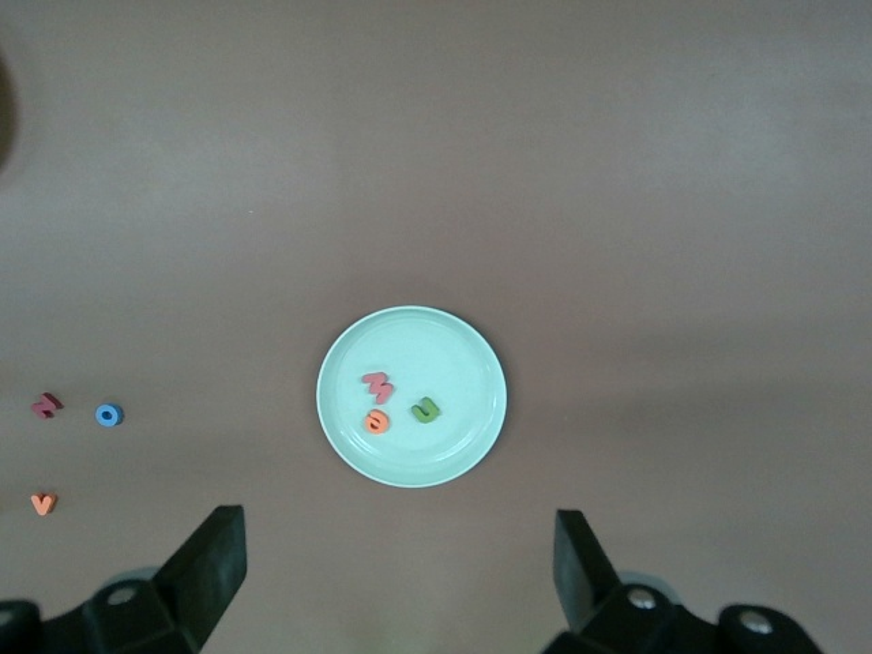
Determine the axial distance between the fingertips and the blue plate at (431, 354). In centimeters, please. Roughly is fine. Around 40 centimeters to go.
